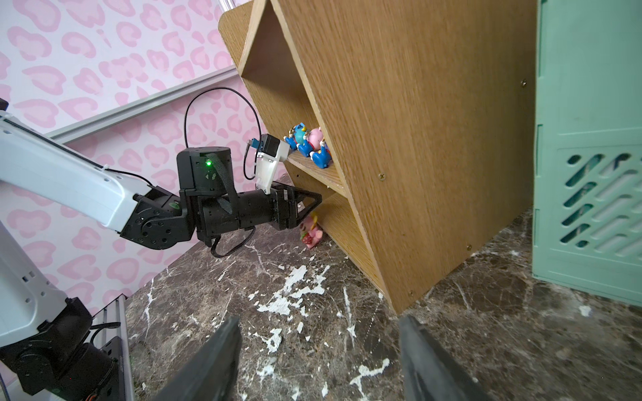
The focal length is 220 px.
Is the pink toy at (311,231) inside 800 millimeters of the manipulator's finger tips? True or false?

True.

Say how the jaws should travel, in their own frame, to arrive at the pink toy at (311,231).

Left 19 millimeters, down 172 millimeters, forward 327 millimeters.

